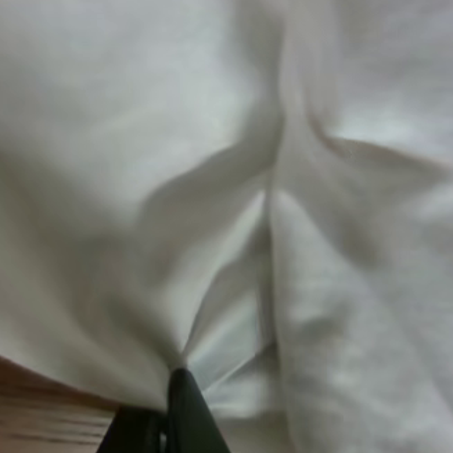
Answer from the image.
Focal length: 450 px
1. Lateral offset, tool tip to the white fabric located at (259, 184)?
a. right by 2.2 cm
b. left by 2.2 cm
a
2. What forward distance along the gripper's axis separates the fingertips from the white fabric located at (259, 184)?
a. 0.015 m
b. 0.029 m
b
